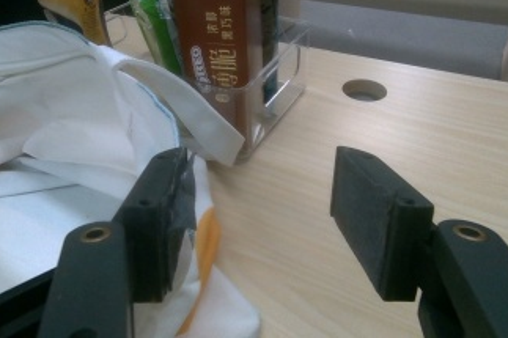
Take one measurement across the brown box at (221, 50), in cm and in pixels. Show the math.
Physical size ≈ 6.4 cm
Edge pixels: (181, 52), (261, 50)
Size in the image = √((261 - 181)² + (52 - 50)²) = 80 px
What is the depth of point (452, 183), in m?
0.282
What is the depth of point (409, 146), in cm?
31.9
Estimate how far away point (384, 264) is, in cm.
7.5
